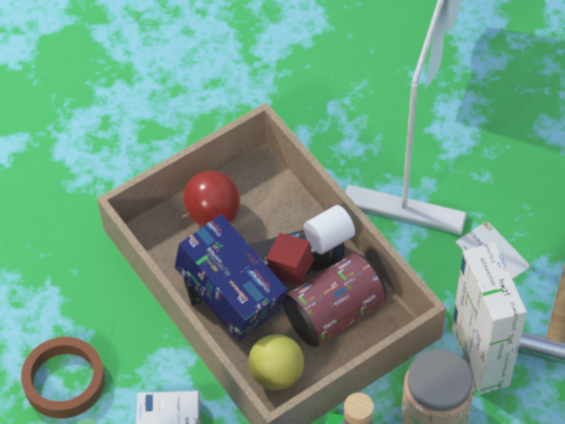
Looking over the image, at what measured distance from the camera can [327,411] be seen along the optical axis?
1.822 meters

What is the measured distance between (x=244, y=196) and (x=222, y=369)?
0.286m

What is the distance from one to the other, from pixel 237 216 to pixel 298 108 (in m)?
0.195

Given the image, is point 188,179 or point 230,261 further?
point 188,179

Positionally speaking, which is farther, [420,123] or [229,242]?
[420,123]

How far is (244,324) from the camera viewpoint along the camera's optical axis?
70.84 inches

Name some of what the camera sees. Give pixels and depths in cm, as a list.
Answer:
- block (290, 258): 183.1 cm

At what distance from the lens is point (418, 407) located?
1.732m

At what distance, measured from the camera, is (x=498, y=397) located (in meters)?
1.830

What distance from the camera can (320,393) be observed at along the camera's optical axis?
1768 millimetres

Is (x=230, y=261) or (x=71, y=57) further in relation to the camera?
(x=71, y=57)

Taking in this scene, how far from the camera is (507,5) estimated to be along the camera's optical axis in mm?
2167

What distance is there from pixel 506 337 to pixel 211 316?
1.262 ft

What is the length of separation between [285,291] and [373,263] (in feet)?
0.531

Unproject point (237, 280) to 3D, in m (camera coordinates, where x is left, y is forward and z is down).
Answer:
(0.053, 1.806, 0.082)

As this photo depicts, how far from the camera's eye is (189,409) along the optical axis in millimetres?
1800

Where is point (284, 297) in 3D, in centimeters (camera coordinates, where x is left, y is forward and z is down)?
(-0.3, 183.2, 10.3)

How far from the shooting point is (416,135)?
2045 millimetres
